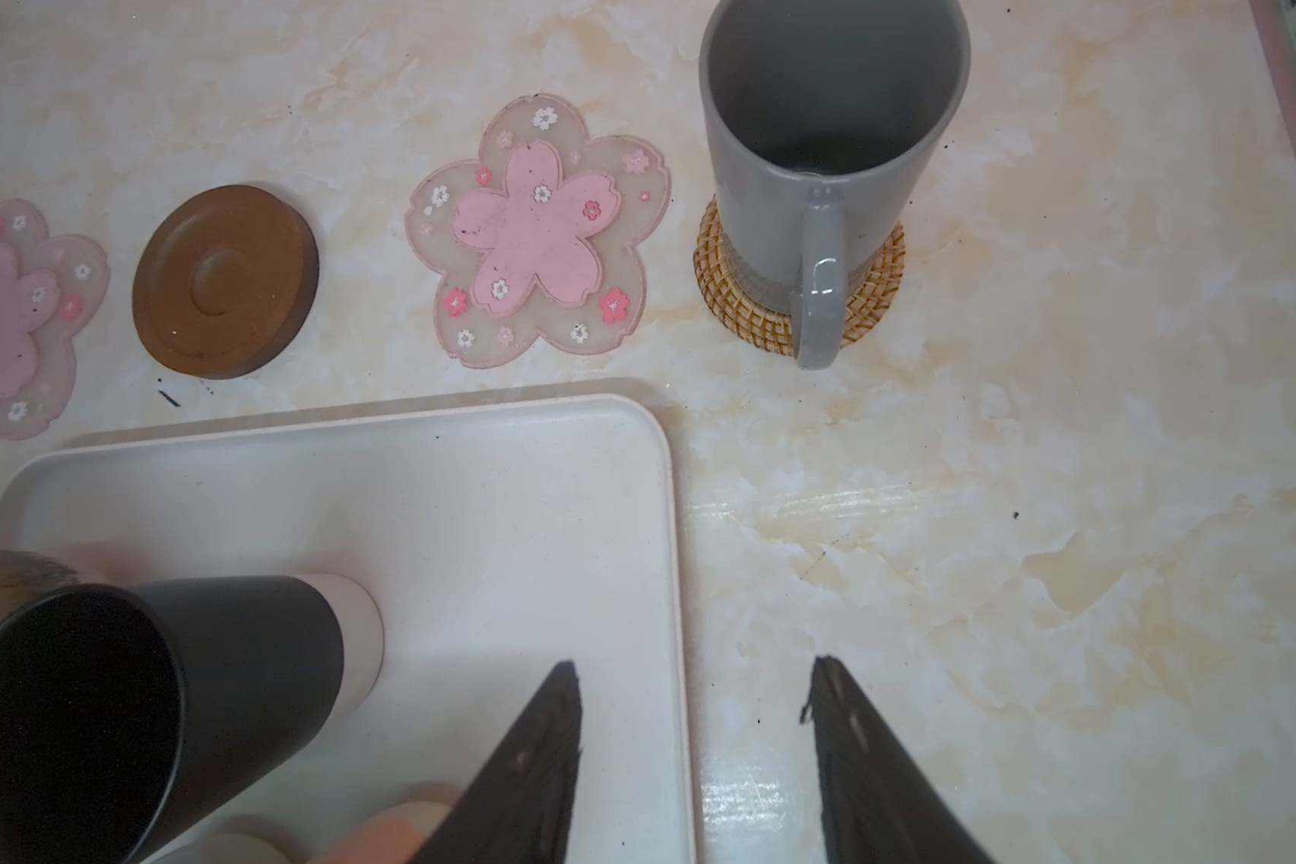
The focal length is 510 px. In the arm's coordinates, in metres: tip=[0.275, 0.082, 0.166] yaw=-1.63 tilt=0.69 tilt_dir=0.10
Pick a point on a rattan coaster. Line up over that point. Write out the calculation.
Rattan coaster: pixel (727, 293)
Spot straight below the gripper: (729, 583)
Gap right in the picture ~ 0.002 m
Gap up in the picture ~ 0.135 m
Picture right, in the arm's axes = (cos(yaw), sin(yaw)) = (cos(-1.63), sin(-1.63)) = (-0.059, -0.998)
Picture up, in the arm's axes = (-sin(yaw), cos(yaw)) = (0.998, -0.059)
Move = gap right * picture right + gap up * picture up = 0.002 * (-0.059, -0.998) + 0.135 * (0.998, -0.059) = (0.135, -0.010) m
New position = tip + move = (0.275, 0.082) + (0.135, -0.010) = (0.410, 0.072) m
Length of the move = sqrt(0.135**2 + (-0.010)**2) = 0.135 m
Already lined up (within 0.02 m)? 0.135 >= 0.02, so no
